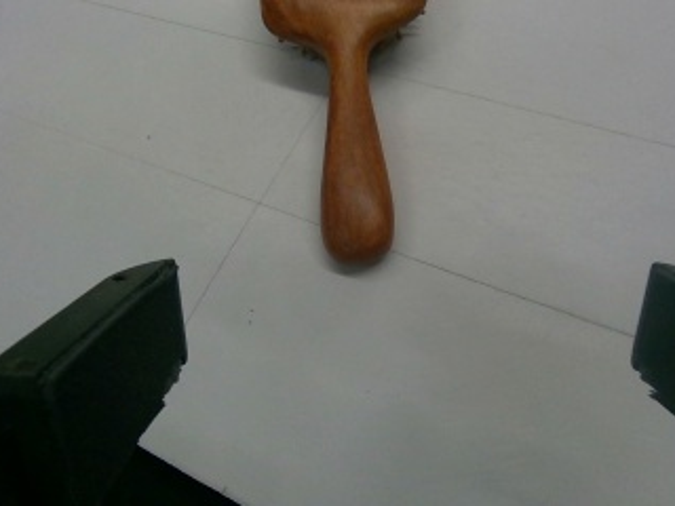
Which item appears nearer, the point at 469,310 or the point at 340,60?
the point at 469,310

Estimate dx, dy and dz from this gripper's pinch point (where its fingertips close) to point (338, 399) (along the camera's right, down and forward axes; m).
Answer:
(-0.015, 0.046, 0.059)

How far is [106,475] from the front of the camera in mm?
69

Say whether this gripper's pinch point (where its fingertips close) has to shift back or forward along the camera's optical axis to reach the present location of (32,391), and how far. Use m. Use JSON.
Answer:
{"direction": "back", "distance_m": 0.054}

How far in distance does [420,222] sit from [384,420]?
0.083 m

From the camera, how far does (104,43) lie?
28.0 centimetres

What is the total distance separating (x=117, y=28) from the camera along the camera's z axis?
0.935 feet

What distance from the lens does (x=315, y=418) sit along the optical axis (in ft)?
0.554

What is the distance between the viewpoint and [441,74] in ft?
0.757

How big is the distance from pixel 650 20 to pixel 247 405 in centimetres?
27.0

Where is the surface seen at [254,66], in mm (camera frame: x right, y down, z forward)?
(-45, -102, 253)

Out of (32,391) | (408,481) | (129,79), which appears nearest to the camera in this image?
(32,391)

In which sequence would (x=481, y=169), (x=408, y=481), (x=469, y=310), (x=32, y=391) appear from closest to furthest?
(x=32, y=391) < (x=408, y=481) < (x=469, y=310) < (x=481, y=169)

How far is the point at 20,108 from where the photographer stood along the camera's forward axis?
26.5cm

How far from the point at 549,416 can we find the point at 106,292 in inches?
5.78

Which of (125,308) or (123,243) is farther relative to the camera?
(123,243)

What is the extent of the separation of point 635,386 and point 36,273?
253mm

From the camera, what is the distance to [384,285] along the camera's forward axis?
187mm

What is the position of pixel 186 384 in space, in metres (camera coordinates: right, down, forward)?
(-0.059, 0.052, 0.182)

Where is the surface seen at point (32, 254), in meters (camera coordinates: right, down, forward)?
(-0.141, 0.001, 0.220)

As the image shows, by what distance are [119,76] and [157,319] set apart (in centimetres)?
23.2

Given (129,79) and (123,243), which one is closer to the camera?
(123,243)

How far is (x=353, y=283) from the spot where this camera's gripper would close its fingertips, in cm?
7.8

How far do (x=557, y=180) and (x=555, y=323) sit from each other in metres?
0.066

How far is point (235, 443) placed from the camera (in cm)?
17.0

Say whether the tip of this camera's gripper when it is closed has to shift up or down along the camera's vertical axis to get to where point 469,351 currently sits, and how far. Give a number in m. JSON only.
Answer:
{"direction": "down", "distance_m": 0.029}

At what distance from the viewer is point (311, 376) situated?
0.176 meters
